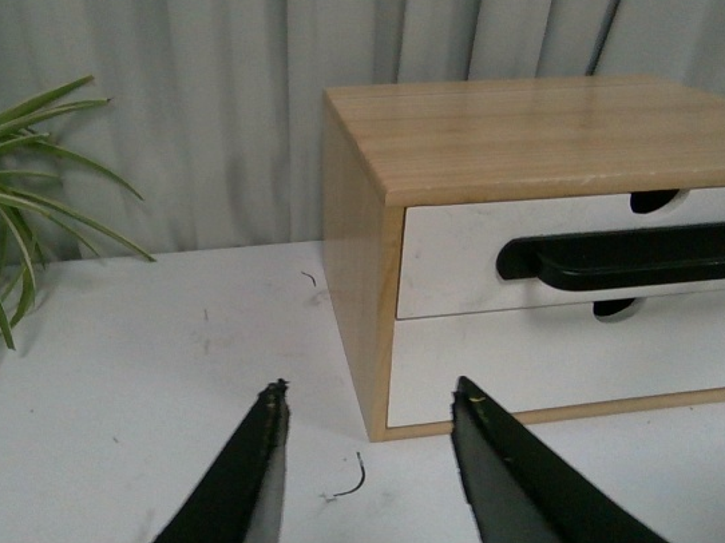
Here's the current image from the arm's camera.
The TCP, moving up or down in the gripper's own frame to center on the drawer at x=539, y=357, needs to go 17.4 cm down.
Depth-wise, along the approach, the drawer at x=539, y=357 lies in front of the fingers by 21.5 cm.
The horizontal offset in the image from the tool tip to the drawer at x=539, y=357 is 15.6 cm to the right.
